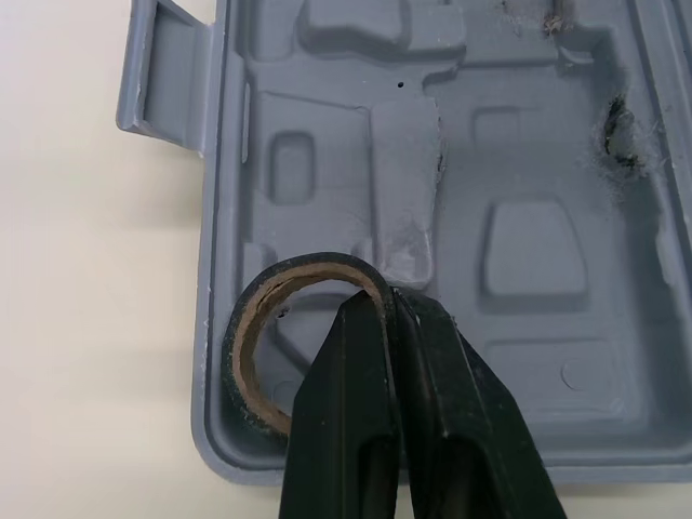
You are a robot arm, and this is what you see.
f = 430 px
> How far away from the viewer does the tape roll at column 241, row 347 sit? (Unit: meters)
It's roughly 0.092 meters from the lens.
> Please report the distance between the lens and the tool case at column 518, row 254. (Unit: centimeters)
That's 11.4 centimeters.
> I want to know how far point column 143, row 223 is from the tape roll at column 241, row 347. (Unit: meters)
The distance is about 0.064 meters.
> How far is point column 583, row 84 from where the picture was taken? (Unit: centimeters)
12.7 centimeters.
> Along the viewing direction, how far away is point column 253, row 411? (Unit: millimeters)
The camera is 91 millimeters from point column 253, row 411.
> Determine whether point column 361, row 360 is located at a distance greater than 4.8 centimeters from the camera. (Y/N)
Y
